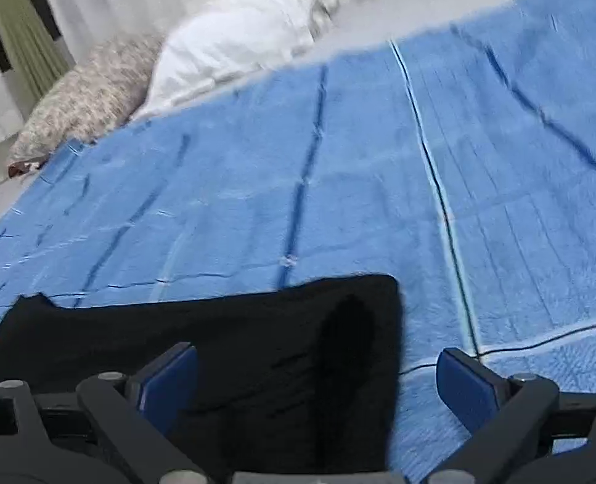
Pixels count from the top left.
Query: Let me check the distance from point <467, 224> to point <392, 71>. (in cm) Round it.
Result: 35
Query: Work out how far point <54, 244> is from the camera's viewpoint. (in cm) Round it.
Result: 53
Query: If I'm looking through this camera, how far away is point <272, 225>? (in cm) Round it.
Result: 34
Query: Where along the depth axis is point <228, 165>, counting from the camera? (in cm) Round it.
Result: 48
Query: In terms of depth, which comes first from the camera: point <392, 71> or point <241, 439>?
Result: point <241, 439>
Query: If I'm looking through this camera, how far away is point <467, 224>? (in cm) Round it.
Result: 25
